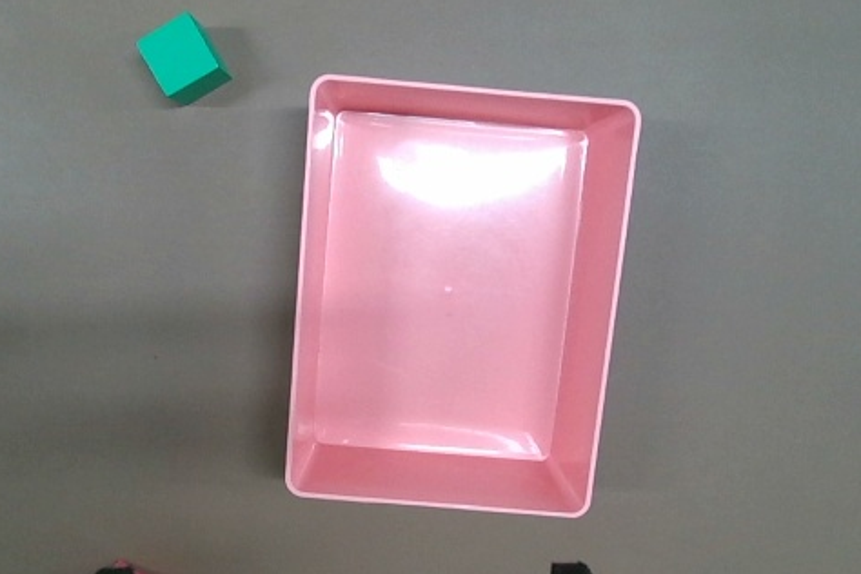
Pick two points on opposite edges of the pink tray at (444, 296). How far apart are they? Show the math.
True size ≈ 33.0 cm
Edges: (440, 505), (477, 89)
Apparent size = √((477 - 440)² + (505 - 89)²) = 418 px
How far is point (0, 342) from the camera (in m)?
0.64
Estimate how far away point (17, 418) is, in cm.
65.5
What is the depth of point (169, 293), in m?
0.64
